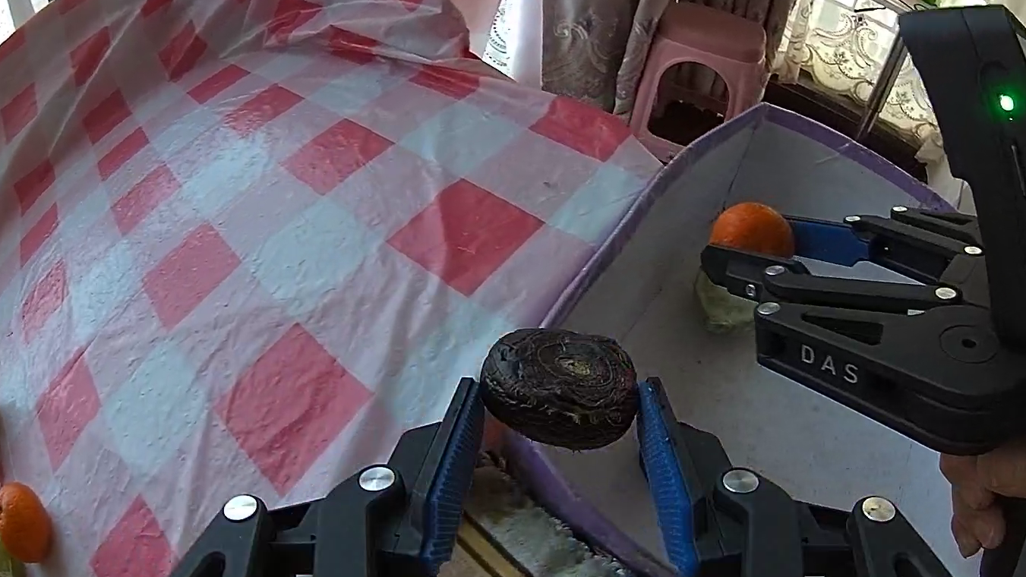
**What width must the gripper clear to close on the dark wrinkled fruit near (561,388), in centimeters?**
around 3.9 cm

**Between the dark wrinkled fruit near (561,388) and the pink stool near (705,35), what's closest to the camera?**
the dark wrinkled fruit

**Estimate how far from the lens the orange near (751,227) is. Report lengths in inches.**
around 7.3 in

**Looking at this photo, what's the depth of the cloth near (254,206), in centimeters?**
around 22.2 cm

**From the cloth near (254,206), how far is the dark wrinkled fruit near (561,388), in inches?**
around 8.6 in

